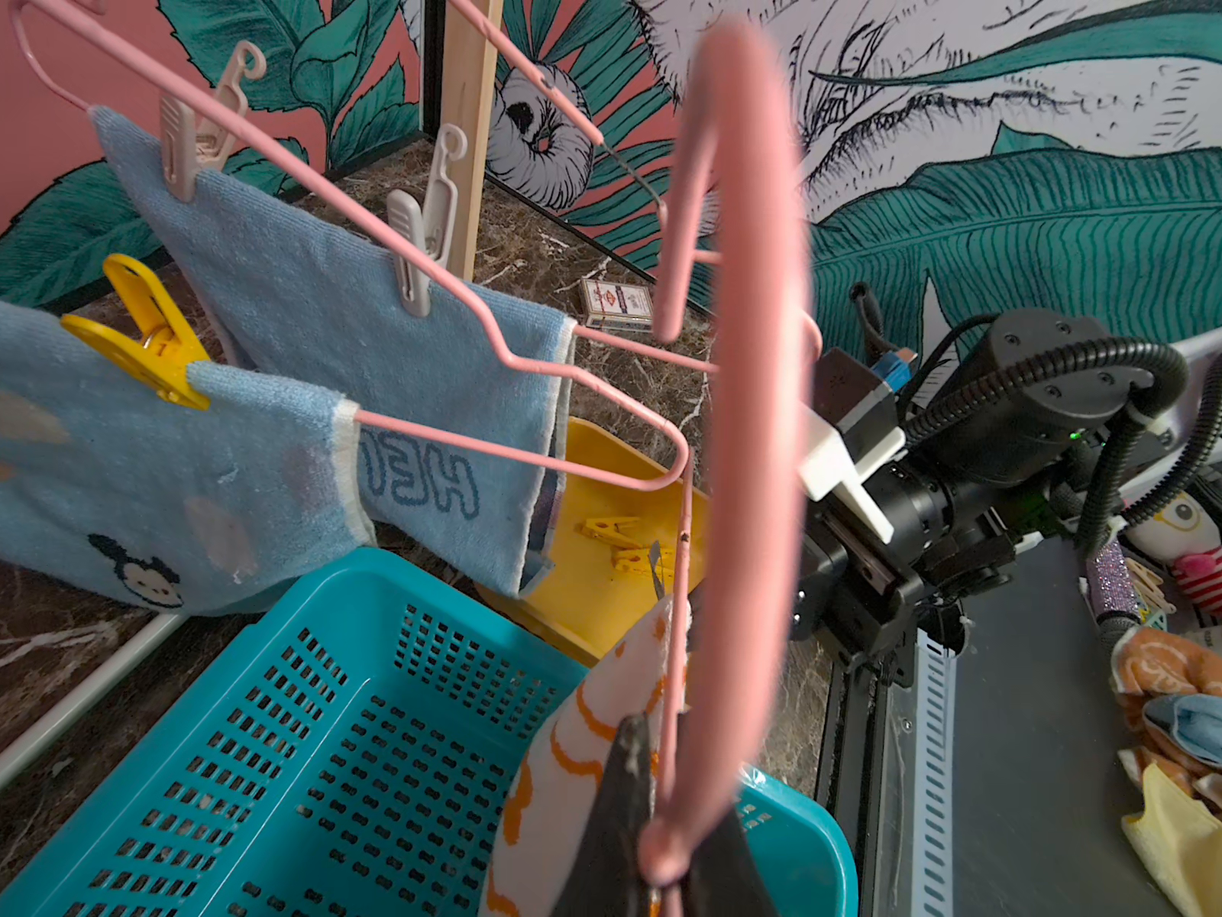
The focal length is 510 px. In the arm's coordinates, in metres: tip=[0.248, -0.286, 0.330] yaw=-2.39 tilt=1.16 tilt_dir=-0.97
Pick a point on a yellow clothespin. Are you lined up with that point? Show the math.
Yellow clothespin: pixel (157, 358)
Going straight down, the gripper lands at: (495, 837)
Gap right in the picture ≈ -0.146 m
Gap up in the picture ≈ 0.100 m
Picture right, in the arm's axes = (cos(yaw), sin(yaw)) = (cos(-2.39), sin(-2.39)) = (-0.731, -0.683)
Picture up, in the arm's axes = (-sin(yaw), cos(yaw)) = (0.683, -0.731)
Move = gap right × picture right + gap up × picture up = -0.146 × (-0.731, -0.683) + 0.100 × (0.683, -0.731) = (0.175, 0.027) m
Goal = tip + move = (0.248, -0.286) + (0.175, 0.027) = (0.423, -0.259) m
Length of the move = √(0.175² + 0.027²) = 0.177 m
Lined up (within 0.02 m)? 0.177 ≥ 0.02, so no
